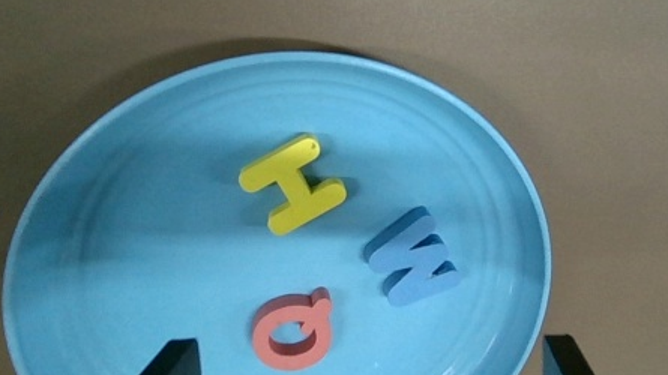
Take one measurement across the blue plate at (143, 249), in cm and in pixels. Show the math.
Actual size ≈ 19.2 cm
Edge pixels: (6, 271), (550, 271)
Size in pixels = 550 − 6 = 544 px
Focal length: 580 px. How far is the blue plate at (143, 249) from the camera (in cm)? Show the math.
Distance from the camera = focal length × actual size ÷ size in pixels = 580 × 19.2 ÷ 544 = 20.5 cm
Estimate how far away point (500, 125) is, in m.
0.237
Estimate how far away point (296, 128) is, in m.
0.215
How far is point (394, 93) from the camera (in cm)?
20.9
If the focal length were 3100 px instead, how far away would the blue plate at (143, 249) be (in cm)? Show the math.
Distance from the camera = focal length × actual size ÷ size in pixels = 3100 × 19.2 ÷ 544 = 109.4 cm
